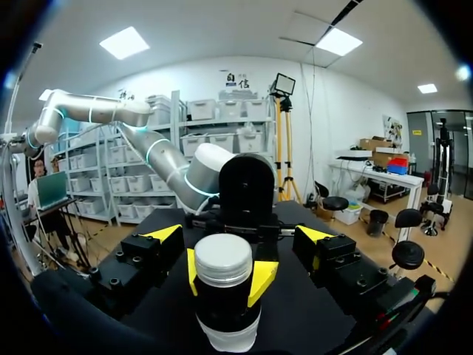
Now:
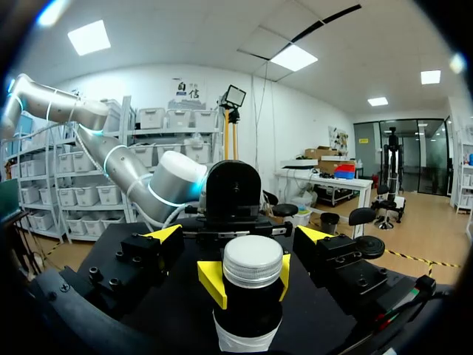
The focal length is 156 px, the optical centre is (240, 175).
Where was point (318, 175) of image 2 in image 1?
[372, 168]
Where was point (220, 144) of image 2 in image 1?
[273, 133]
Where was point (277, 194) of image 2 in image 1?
[330, 186]
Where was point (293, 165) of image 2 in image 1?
[347, 156]
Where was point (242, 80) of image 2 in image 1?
[291, 68]
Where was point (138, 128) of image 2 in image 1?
[190, 119]
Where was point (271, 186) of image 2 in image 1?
[325, 177]
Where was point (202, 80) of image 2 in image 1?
[250, 70]
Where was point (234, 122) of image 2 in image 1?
[287, 110]
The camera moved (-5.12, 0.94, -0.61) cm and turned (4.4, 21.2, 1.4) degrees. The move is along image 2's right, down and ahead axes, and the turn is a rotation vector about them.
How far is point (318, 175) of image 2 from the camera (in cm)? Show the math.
Match in image 1: (372, 168)
Lens distortion: too large to triangulate
Estimated depth ≈ 184.9 cm
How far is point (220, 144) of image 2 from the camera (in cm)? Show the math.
Match in image 1: (273, 133)
Lens distortion: small
With the camera's turn undone = (273, 133) rotated by (-4.4, -21.2, -1.4) degrees = (214, 146)
Disparity in x = 214 - 220 = -6 px, too small to triangulate
Estimated depth ≈ 176.8 cm
